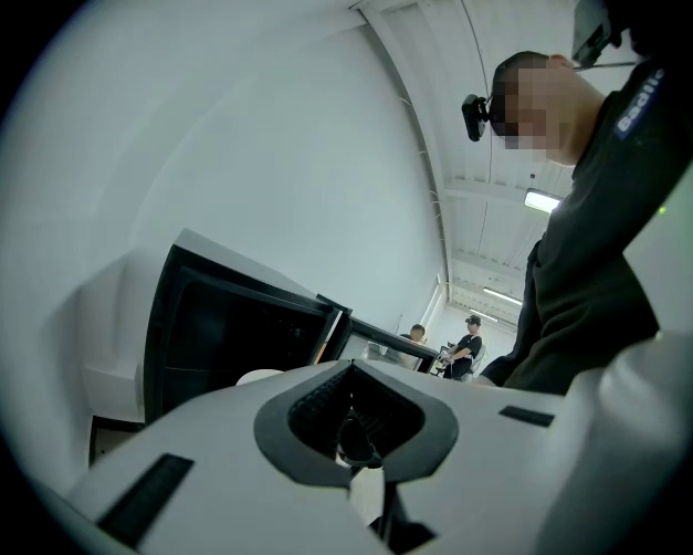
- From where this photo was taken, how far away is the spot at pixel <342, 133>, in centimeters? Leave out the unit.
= 76
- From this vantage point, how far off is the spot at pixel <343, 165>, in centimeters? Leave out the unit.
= 85
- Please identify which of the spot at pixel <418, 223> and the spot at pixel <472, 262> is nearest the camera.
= spot at pixel <418, 223>
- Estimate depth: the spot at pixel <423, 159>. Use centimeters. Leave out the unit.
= 151
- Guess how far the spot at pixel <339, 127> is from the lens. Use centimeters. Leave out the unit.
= 74
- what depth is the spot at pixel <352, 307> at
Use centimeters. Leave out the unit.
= 135
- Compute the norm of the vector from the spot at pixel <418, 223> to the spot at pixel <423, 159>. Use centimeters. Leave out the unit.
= 74
